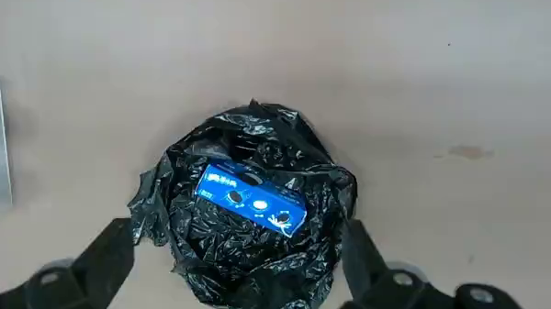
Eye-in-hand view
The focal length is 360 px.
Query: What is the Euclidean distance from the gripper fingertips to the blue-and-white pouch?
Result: About 41.6 cm.
